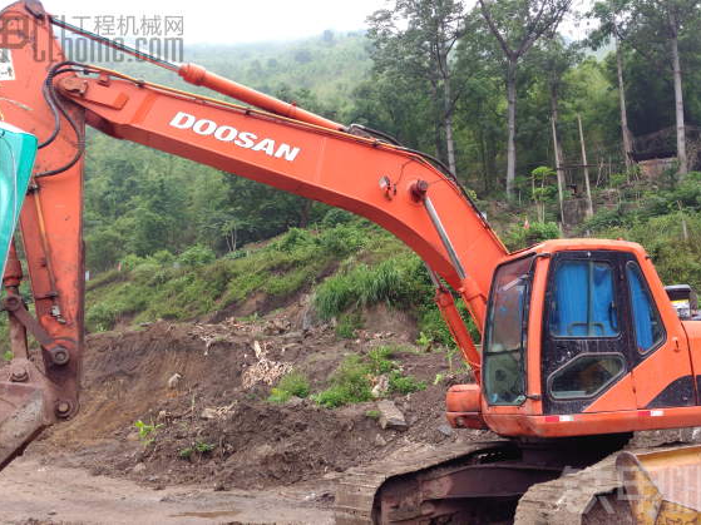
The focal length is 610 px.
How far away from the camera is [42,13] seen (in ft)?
16.1

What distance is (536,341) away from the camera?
163 inches

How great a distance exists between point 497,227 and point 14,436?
73.2 ft

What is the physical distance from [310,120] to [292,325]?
11.4 metres

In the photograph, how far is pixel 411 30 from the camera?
3047 centimetres

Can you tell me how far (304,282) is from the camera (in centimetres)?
2006

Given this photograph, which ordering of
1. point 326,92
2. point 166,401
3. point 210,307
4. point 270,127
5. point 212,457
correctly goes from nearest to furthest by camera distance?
point 270,127
point 212,457
point 166,401
point 210,307
point 326,92

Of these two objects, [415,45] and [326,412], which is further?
[415,45]

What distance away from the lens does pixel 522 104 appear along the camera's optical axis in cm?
3463

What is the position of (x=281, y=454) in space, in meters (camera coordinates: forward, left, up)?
(8.31, 0.93, -2.60)

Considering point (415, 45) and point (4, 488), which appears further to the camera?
point (415, 45)

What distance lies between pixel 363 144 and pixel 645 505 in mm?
3440

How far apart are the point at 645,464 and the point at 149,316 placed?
24.2 meters

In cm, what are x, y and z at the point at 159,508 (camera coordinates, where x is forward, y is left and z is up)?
(738, 226, -293)

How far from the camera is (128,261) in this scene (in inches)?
1414

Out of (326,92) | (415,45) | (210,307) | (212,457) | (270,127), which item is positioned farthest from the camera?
(326,92)

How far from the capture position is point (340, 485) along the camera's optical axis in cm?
473

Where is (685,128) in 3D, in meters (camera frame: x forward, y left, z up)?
(30.41, -17.19, 6.89)

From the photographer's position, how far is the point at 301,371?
38.9 ft

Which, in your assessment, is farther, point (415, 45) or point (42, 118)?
point (415, 45)

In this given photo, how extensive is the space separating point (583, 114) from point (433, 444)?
3163 centimetres

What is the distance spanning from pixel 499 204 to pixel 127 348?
19.3 m

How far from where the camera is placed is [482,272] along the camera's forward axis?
17.2 ft
